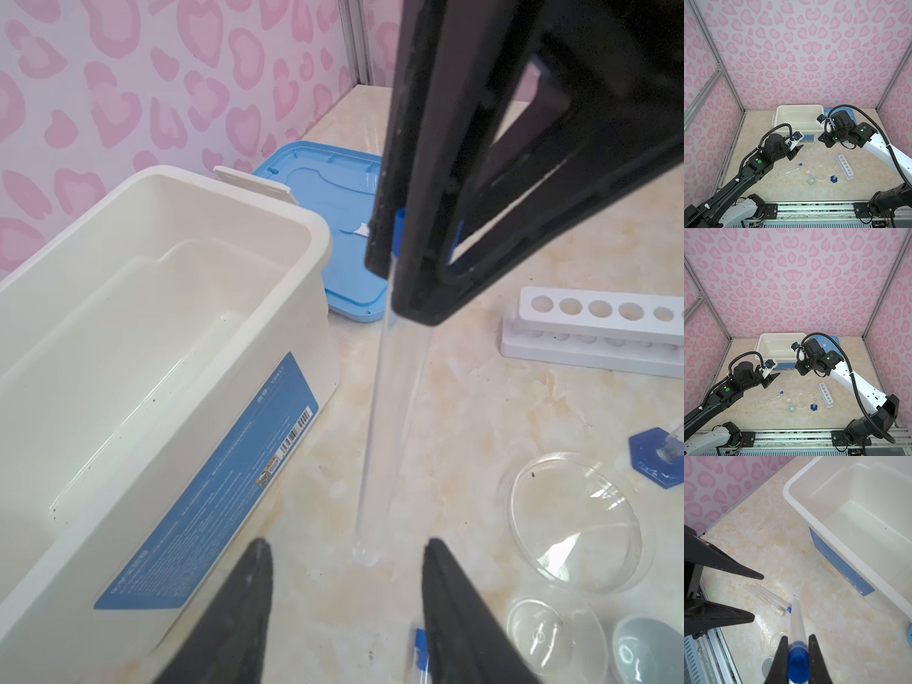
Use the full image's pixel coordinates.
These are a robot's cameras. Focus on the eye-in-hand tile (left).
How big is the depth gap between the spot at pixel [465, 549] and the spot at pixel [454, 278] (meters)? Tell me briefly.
Roughly 0.203 m farther from the camera.

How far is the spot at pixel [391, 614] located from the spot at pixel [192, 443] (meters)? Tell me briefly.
The distance is about 0.188 m.

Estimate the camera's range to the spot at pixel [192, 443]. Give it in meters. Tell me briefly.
Around 0.226 m.

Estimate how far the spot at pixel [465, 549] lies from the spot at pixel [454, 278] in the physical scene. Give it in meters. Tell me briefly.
0.268 m or so.

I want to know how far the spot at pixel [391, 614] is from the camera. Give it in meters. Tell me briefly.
Roughly 0.279 m from the viewpoint.

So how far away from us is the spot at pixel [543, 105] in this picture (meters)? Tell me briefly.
0.098 m or so.

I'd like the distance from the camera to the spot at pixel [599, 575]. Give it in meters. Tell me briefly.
0.265 m or so.

